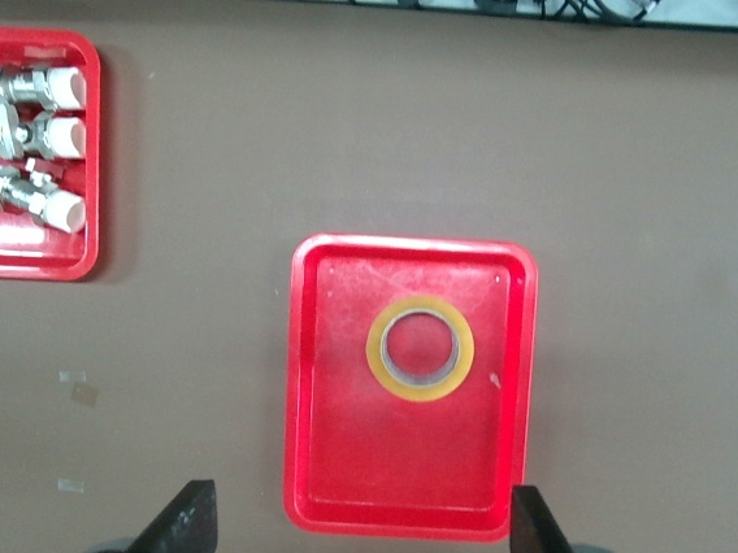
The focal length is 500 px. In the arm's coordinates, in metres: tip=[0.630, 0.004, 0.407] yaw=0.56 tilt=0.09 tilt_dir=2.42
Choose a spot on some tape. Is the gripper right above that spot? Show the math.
Tape: at (419, 388)
Where the gripper would land: (397, 353)
Offset right in the image: about 0.023 m
Offset up in the image: about -0.032 m
Image right, in the arm's axes = (cos(yaw), sin(yaw)) = (cos(0.56), sin(0.56)) = (0.847, 0.531)
Image up, in the arm's axes = (-sin(yaw), cos(yaw)) = (-0.531, 0.847)
Move = offset right * image right + offset up * image up = 0.023 * (0.847, 0.531) + (-0.032) * (-0.531, 0.847) = (0.036, -0.015) m
Target = tip + move = (0.630, 0.004) + (0.036, -0.015) = (0.666, -0.011) m
Length of the move = sqrt(0.036^2 + (-0.015)^2) = 0.039 m
Lined up (within 0.02 m)? 0.039 >= 0.02, so no
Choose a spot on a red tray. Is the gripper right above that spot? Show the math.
Red tray: at (385, 460)
Where the gripper would land: (397, 353)
Offset right in the image: about -0.016 m
Offset up in the image: about -0.124 m
Image right, in the arm's axes = (cos(yaw), sin(yaw)) = (cos(0.56), sin(0.56)) = (0.847, 0.531)
Image up, in the arm's axes = (-sin(yaw), cos(yaw)) = (-0.531, 0.847)
Move = offset right * image right + offset up * image up = -0.016 * (0.847, 0.531) + (-0.124) * (-0.531, 0.847) = (0.052, -0.114) m
Target = tip + move = (0.630, 0.004) + (0.052, -0.114) = (0.682, -0.110) m
Length of the move = sqrt(0.052^2 + (-0.114)^2) = 0.125 m
Lined up (within 0.02 m)? 0.125 >= 0.02, so no
